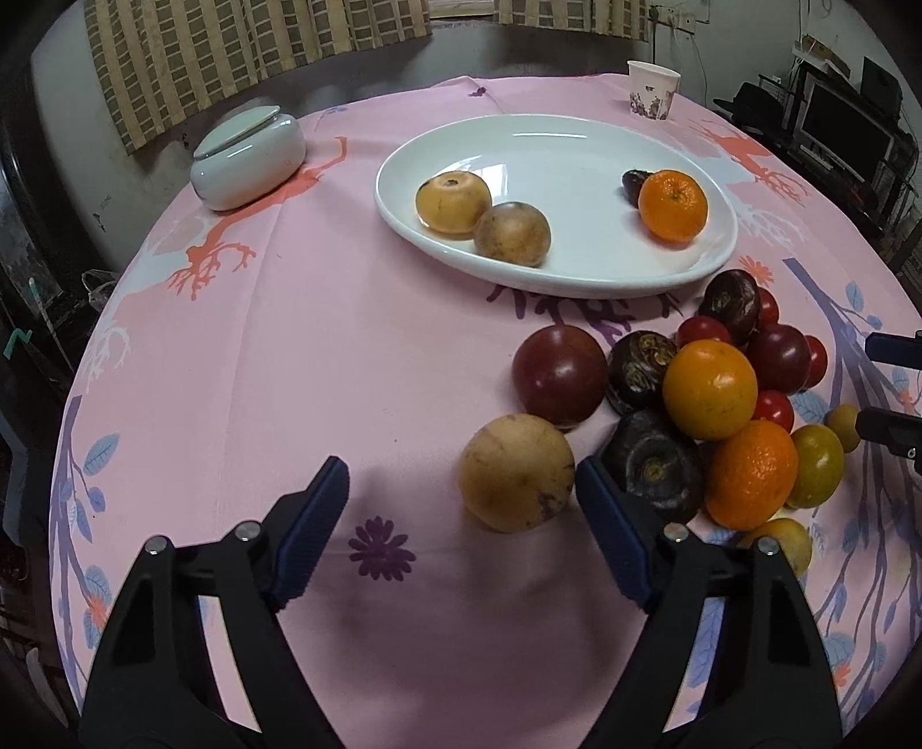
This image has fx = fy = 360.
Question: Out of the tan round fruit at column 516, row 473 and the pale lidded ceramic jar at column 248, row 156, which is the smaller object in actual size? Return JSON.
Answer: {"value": "tan round fruit"}

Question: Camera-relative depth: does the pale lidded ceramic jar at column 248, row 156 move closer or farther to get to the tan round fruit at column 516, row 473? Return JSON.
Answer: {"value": "closer"}

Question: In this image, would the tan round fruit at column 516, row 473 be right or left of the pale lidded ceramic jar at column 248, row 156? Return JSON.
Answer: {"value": "right"}

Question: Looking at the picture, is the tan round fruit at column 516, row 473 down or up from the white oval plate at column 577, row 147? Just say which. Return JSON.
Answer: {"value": "down"}

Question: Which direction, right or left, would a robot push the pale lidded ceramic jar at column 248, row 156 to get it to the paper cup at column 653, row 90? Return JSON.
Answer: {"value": "right"}

